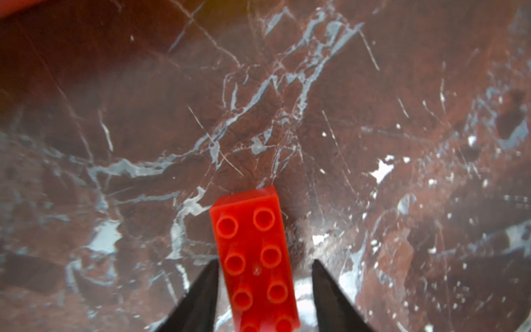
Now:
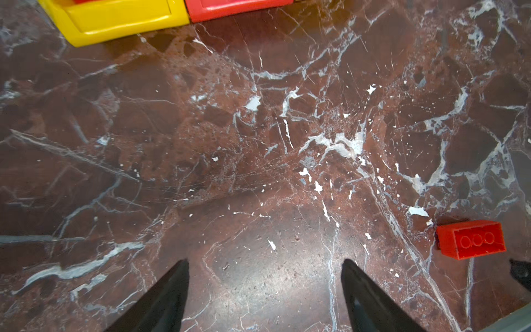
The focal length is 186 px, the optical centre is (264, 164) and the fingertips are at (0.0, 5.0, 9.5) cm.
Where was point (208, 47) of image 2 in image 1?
out of view
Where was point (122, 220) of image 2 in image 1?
out of view
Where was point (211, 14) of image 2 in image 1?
out of view
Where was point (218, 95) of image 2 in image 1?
[24, 229]
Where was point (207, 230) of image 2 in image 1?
out of view
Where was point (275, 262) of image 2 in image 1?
out of view
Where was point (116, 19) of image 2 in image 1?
out of view
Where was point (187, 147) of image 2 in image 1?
out of view
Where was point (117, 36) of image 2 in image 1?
out of view
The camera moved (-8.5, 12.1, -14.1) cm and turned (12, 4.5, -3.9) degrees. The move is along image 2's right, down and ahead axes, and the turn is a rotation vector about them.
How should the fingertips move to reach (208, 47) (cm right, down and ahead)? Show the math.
Match in image 1: out of view, so can't triangulate
Estimated depth ≈ 22.8 cm
Right of the camera ≈ -6.9 cm
Down from the camera ≈ -13.5 cm
Offset = (right, down, depth) - fingertips = (-6.9, -13.5, 22.8) - (0.0, 5.0, 9.5) = (-6.9, -18.5, 13.3) cm
Between the fingers? no
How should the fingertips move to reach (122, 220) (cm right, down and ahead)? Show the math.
Match in image 1: out of view, so can't triangulate
Estimated depth ≈ 20.0 cm
Right of the camera ≈ -15.3 cm
Down from the camera ≈ 5.7 cm
Offset = (right, down, depth) - fingertips = (-15.3, 5.7, 20.0) - (0.0, 5.0, 9.5) = (-15.3, 0.7, 10.5) cm
Between the fingers? no
